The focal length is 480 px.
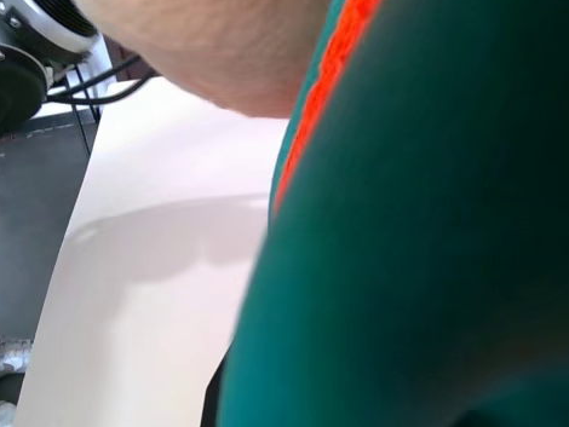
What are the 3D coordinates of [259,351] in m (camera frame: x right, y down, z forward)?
(-0.003, 0.017, 0.057)

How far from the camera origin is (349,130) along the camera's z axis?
5.0 cm

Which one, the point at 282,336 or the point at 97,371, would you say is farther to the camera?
the point at 97,371

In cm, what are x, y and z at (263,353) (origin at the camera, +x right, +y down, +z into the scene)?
(-0.3, 1.7, 5.7)

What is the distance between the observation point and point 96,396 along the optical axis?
0.252 metres

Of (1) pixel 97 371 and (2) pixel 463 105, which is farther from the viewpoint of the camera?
(1) pixel 97 371

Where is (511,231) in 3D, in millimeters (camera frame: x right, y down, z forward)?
(24, 2, 50)

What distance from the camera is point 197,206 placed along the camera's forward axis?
1.272 feet

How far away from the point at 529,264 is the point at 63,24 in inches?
11.65

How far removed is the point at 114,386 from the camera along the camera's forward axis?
25.5cm

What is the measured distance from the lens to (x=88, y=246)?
36.2cm

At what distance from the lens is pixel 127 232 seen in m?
0.369

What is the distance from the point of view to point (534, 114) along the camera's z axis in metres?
0.046

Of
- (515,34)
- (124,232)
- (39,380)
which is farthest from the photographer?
(124,232)

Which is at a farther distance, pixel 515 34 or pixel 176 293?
pixel 176 293

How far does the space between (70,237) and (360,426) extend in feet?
1.191

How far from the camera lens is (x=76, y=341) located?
0.285 m

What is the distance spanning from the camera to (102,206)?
1.329 feet

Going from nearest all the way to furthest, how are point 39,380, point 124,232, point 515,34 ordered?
point 515,34
point 39,380
point 124,232

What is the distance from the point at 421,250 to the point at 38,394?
273mm

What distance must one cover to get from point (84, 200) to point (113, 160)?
6.8 cm

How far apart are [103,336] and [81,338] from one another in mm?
14

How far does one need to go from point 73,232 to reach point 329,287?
369mm
